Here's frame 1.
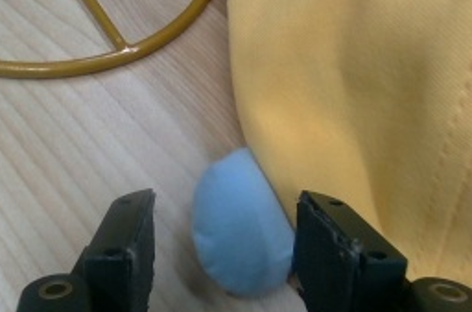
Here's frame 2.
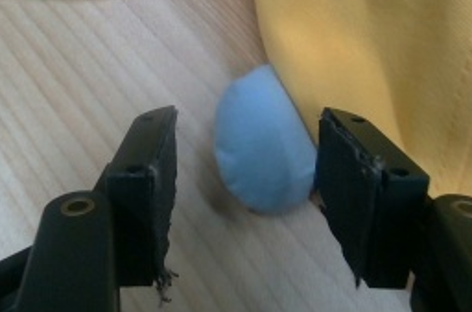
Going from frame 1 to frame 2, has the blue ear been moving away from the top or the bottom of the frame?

The bottom.

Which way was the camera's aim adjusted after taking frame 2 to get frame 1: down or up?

Up.

